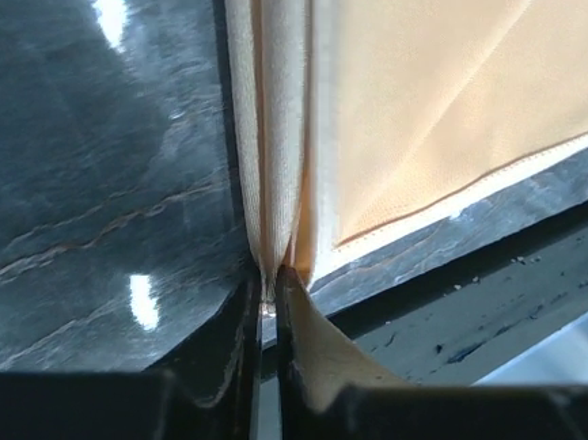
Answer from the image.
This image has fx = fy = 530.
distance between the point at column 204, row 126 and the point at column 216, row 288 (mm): 52
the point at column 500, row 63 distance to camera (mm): 153
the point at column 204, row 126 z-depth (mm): 111
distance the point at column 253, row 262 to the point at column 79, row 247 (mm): 51
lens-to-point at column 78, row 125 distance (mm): 95
